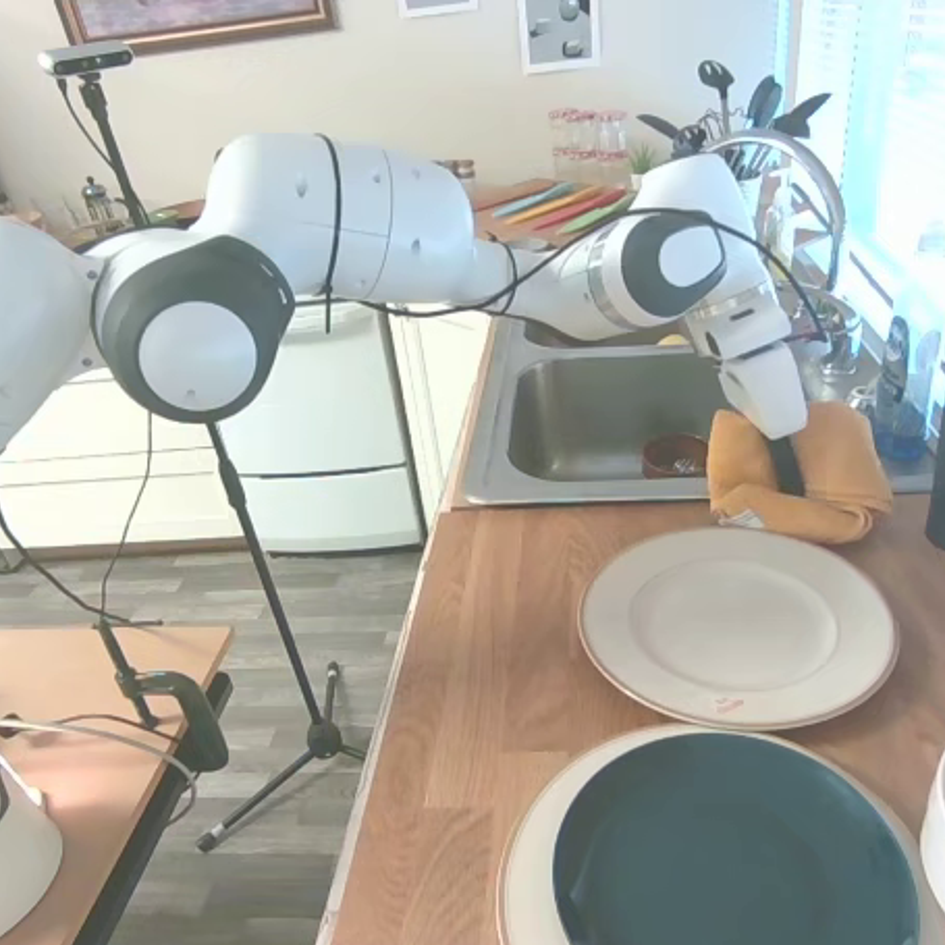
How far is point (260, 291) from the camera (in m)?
0.51
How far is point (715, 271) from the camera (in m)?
0.69
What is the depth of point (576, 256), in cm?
74.0
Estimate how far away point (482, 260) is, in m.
0.72
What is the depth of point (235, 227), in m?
0.53
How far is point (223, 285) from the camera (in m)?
0.49
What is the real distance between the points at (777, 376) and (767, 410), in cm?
2.9
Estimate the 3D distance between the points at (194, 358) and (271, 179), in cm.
13.4
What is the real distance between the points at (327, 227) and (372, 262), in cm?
4.0
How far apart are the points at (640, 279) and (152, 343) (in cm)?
38.8
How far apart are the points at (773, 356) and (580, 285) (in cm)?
17.9
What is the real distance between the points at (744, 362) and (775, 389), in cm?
3.5
